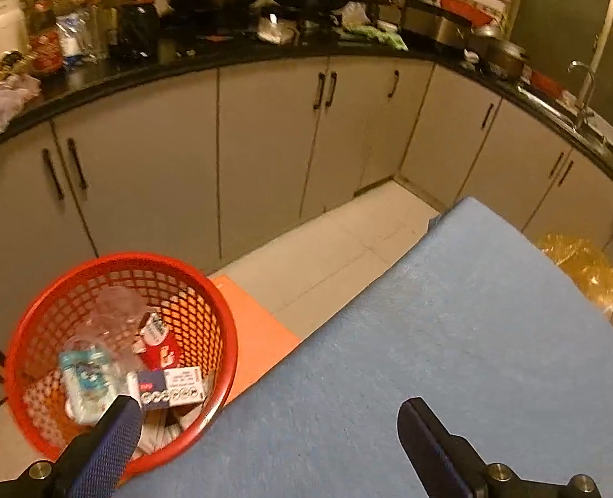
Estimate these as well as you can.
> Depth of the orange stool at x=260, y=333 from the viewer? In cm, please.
46.2 centimetres
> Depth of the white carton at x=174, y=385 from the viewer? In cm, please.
27.1 centimetres
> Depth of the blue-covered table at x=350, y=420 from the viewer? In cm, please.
22.6 centimetres
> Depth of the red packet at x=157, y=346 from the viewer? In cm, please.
30.1 centimetres
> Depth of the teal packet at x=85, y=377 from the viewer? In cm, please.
25.6 centimetres
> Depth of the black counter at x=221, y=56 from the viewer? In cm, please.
67.4 centimetres
